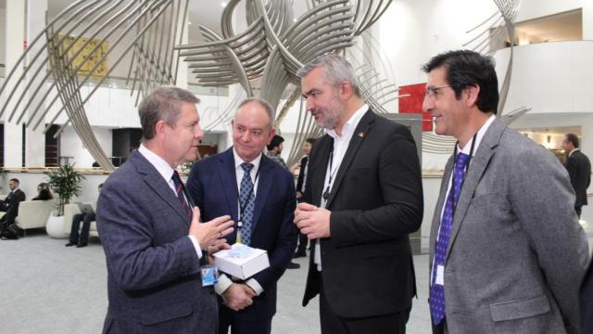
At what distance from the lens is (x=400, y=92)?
17.6 m

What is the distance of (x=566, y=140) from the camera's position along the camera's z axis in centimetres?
738

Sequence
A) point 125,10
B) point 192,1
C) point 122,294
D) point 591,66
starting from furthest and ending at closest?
point 192,1 > point 591,66 > point 125,10 > point 122,294

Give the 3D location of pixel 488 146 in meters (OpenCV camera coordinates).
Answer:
(0.57, -0.06, 1.39)

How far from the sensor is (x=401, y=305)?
1.67 meters

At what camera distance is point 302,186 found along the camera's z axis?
5.60 metres

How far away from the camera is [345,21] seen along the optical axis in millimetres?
5137

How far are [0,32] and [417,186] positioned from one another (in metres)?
21.5

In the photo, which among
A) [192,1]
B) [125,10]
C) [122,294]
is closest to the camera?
[122,294]

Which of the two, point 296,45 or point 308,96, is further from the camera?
point 296,45

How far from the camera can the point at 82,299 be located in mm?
4602

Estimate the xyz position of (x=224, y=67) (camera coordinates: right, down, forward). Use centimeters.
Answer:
(-87, -121, 572)

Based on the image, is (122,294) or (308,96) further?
(308,96)

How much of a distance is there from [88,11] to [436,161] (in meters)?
13.7

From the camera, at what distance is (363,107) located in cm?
181

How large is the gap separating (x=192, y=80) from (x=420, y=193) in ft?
74.6

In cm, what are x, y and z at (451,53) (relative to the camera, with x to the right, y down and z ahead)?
(50, -37, 153)

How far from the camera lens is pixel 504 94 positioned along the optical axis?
309 inches

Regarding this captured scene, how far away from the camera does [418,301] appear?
4379mm

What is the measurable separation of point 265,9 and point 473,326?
14.8ft

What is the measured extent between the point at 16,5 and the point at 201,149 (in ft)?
30.0

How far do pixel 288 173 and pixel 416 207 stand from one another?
0.64m

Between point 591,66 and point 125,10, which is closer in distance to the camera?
point 125,10
